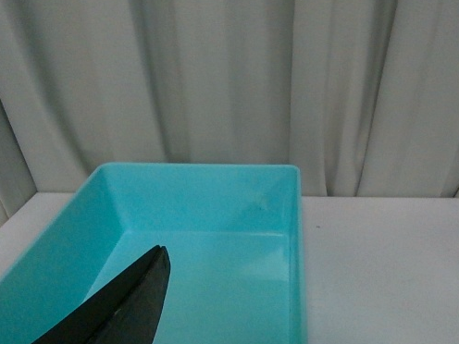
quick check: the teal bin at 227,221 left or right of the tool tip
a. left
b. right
a.
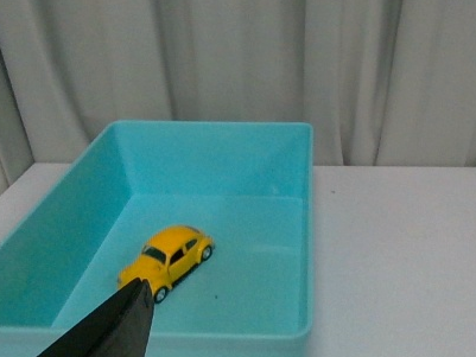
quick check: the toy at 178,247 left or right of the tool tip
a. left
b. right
a.
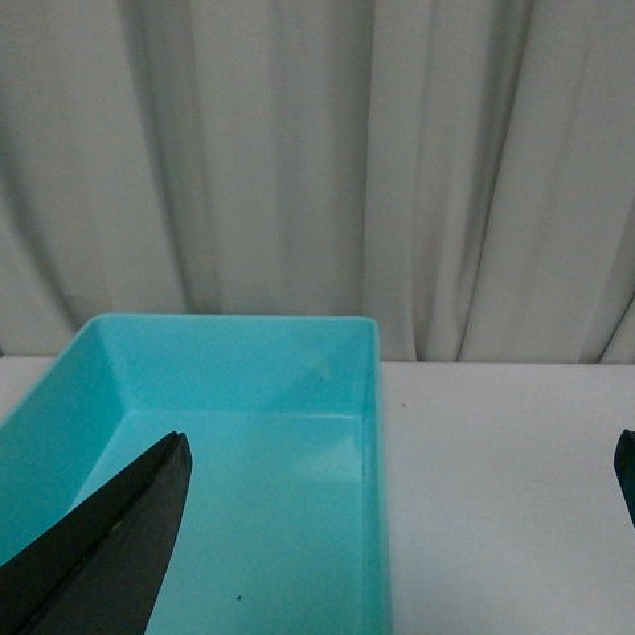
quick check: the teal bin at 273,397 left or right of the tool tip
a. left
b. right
a.
